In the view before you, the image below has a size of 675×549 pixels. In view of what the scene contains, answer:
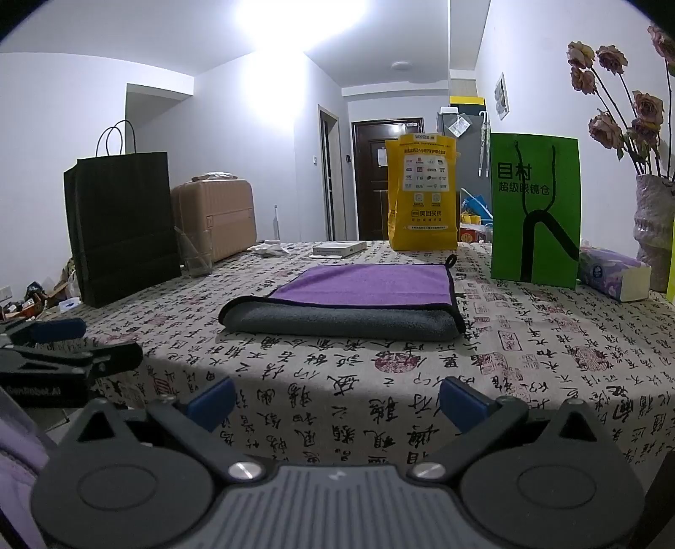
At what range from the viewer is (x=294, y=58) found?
2.638 meters

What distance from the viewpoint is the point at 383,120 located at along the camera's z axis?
434.1 centimetres

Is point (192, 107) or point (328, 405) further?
point (192, 107)

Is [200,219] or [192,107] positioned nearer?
[200,219]

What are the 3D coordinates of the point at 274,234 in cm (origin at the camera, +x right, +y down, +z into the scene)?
(-69.7, -75.2, 323.4)

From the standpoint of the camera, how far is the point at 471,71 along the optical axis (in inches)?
112.91

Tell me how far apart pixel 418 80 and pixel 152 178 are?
4629mm

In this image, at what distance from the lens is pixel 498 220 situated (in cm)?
49.7

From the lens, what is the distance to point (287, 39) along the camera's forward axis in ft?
7.974

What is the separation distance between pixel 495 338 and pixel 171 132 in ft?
13.953

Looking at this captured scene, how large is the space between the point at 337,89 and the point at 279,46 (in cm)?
166.9

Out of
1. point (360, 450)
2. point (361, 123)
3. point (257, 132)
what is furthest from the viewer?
point (361, 123)

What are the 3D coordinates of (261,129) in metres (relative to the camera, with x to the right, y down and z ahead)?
(-0.833, -1.859, 2.883)

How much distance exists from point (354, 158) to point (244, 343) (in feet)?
16.349

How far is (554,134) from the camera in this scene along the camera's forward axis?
1083 millimetres

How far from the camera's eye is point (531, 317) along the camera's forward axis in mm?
358

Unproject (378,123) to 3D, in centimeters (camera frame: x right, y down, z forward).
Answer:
(61.4, -290.6, 440.7)

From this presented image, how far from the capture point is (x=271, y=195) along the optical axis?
10.174ft

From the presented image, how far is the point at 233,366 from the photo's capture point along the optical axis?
0.298 metres

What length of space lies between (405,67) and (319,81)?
3.907 ft

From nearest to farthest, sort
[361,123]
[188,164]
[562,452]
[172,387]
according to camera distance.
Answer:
1. [562,452]
2. [172,387]
3. [188,164]
4. [361,123]

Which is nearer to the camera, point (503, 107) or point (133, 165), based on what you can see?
point (133, 165)

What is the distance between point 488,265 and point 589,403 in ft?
1.548
